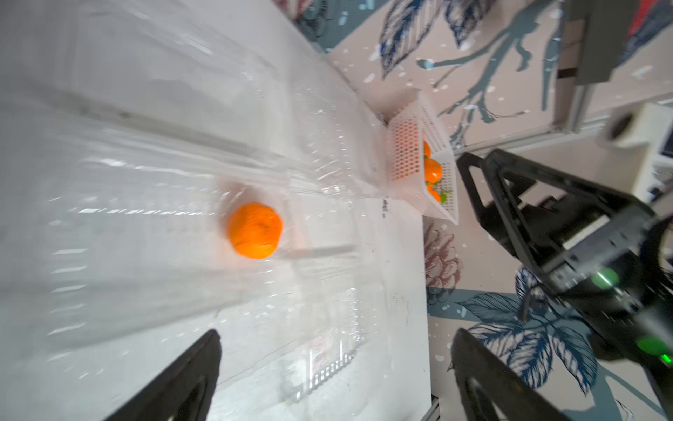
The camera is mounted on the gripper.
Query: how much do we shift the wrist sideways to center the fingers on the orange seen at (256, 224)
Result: That's 3.3 inches left.
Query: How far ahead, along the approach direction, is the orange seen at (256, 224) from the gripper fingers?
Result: Around 5.9 inches to go.
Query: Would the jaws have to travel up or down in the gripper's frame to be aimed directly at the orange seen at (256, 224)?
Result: It's down.
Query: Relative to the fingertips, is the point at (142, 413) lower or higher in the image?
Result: In the image, the point at (142, 413) appears lower than the fingertips.
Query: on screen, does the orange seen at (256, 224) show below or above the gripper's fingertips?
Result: The orange seen at (256, 224) appears above the gripper's fingertips in the photo.
